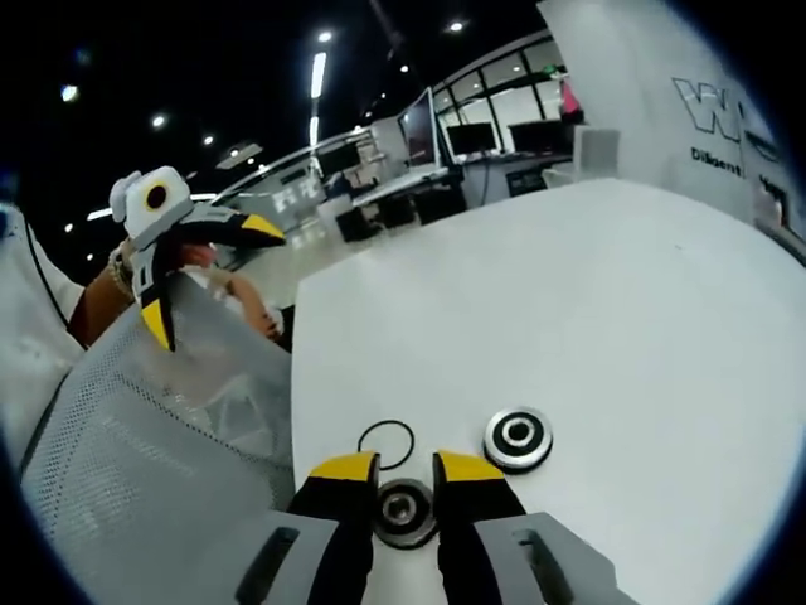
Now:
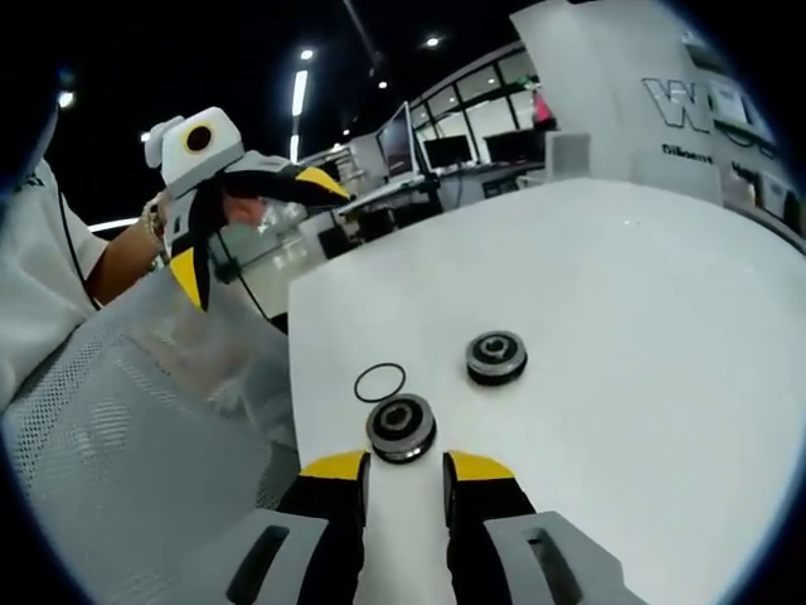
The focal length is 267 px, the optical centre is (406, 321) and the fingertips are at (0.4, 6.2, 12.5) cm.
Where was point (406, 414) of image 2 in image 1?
[409, 507]
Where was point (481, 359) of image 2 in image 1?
[502, 447]
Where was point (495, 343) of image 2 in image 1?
[519, 427]
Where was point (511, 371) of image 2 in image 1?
[535, 461]
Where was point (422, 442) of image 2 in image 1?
[426, 537]
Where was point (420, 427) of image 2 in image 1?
[424, 523]
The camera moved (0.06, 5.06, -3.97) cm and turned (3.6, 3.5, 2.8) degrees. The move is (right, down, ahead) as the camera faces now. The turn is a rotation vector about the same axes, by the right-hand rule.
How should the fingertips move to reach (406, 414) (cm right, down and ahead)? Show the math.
Same point in image 1: (409, 507)
Lens distortion: too large to triangulate
Depth ~ 15.0 cm
Right of the camera ~ 0.0 cm
Down from the camera ~ 5.5 cm
Offset = (right, down, depth) - fingertips = (0.0, 5.5, 15.0) - (0.4, 6.2, 12.5) = (-0.4, -0.7, 2.5) cm
Between the fingers? no
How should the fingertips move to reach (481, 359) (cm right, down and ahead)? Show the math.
Same point in image 1: (502, 447)
Lens distortion: too large to triangulate
Depth ~ 17.0 cm
Right of the camera ~ 5.0 cm
Down from the camera ~ 2.6 cm
Offset = (right, down, depth) - fingertips = (5.0, 2.6, 17.0) - (0.4, 6.2, 12.5) = (4.6, -3.6, 4.5) cm
Between the fingers? no
